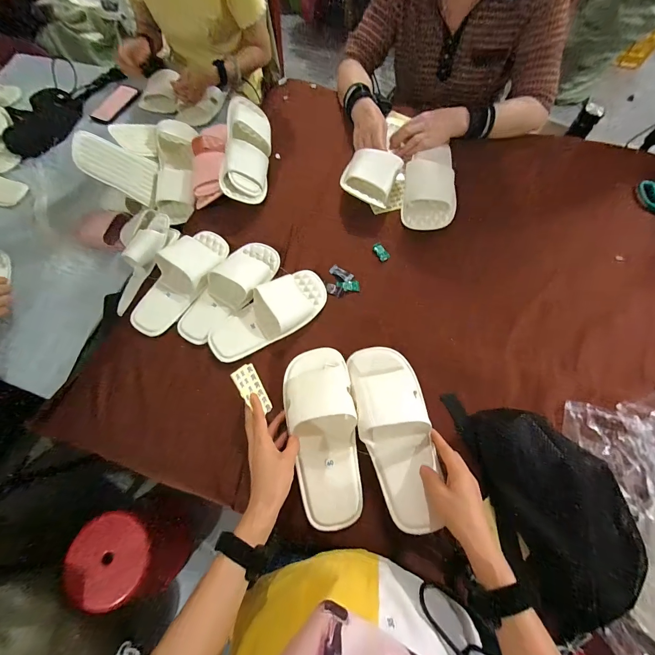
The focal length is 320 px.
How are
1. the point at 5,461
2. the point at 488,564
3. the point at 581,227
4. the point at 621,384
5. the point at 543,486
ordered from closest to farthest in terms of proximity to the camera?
the point at 488,564 < the point at 543,486 < the point at 621,384 < the point at 581,227 < the point at 5,461

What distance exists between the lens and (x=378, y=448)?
0.501 metres

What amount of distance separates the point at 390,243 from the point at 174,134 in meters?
0.583

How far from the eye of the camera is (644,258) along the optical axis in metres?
0.622

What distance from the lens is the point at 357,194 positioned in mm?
675

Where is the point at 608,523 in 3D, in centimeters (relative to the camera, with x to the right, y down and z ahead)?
(37.1, 25.9, 41.9)

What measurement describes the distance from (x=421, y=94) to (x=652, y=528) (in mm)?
1026

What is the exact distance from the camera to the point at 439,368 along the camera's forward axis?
0.560 m

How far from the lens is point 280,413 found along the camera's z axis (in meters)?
0.541

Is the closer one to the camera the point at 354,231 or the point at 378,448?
the point at 378,448

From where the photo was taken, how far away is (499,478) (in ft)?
1.613

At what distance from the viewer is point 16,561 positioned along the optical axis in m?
0.810

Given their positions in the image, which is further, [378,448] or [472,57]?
[472,57]

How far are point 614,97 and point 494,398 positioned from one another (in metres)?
2.302

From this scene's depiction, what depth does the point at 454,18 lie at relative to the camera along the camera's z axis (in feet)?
2.362

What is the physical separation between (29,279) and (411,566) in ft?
3.282

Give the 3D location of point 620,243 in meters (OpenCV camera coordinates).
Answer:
(0.591, -0.169, 0.641)

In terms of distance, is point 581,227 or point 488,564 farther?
point 581,227

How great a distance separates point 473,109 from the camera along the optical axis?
837 mm

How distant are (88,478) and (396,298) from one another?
1080mm

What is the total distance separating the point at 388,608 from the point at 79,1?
1.914 meters

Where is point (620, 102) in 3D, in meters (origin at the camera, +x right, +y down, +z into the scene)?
(1.606, -1.234, 1.741)

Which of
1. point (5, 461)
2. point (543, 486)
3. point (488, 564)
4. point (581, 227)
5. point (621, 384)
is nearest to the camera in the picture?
point (488, 564)
